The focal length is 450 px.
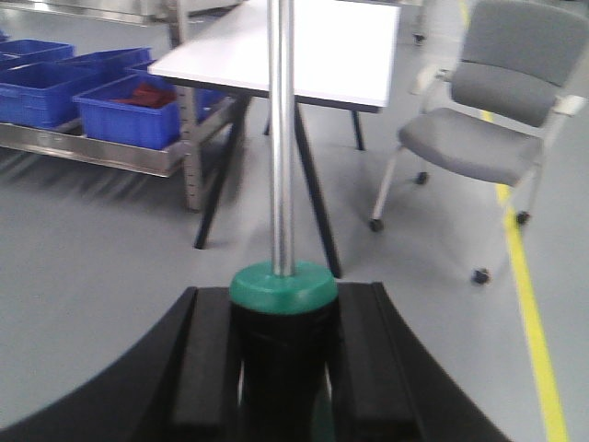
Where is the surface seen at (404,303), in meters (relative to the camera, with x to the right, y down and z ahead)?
(0.419, 0.356, 1.590)

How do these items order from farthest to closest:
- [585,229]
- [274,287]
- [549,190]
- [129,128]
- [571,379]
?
[549,190] → [585,229] → [129,128] → [571,379] → [274,287]

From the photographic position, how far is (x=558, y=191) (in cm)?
225.8

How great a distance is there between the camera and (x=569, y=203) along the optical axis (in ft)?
7.16

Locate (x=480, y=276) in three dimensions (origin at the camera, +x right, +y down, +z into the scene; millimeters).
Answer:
(722, 277, 1681)

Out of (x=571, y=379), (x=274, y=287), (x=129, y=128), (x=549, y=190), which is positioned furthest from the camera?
(x=549, y=190)

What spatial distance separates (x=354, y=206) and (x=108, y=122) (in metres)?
1.09

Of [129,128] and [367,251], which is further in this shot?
[367,251]

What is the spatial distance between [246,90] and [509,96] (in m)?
1.10

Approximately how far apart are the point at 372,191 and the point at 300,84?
1012 millimetres

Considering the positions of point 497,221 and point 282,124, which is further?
point 497,221

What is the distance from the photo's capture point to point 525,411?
1.29 metres

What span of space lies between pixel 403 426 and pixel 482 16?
2032 millimetres

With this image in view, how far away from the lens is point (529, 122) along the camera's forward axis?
1.77m

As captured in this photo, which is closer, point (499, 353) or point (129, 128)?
point (499, 353)

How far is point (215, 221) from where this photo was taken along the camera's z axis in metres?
1.92

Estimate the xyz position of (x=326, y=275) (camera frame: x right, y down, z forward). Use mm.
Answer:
(10, 18, 109)

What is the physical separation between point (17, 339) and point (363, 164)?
169.4cm

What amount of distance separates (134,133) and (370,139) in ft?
4.67

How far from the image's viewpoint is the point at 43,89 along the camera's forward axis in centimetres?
171.0

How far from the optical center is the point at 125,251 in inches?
68.54

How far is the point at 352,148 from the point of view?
2.52 meters

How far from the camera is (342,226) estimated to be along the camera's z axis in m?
1.93
